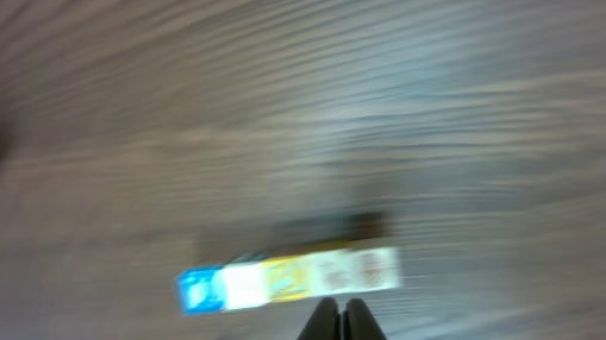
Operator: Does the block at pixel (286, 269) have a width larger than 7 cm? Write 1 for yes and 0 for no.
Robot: 0
